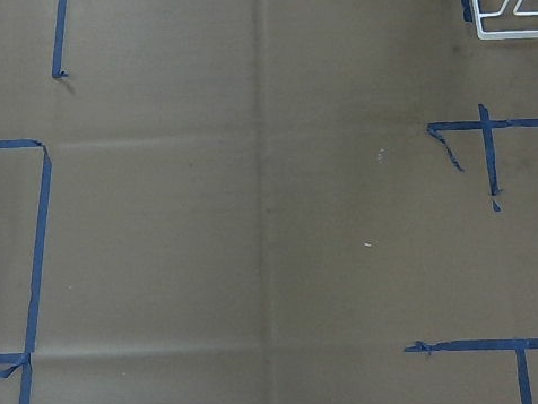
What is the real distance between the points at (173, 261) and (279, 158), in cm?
16.1
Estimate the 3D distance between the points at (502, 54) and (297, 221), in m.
0.312
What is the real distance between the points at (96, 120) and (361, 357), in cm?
39.2
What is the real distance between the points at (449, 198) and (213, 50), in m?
0.321
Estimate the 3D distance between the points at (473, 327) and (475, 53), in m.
0.313
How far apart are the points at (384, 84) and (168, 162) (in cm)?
26.2
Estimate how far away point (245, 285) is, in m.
0.813
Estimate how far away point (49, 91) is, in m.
0.921
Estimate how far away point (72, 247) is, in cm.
84.2
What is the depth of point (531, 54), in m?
0.904
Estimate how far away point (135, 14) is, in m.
0.960
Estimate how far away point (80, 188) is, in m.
0.869
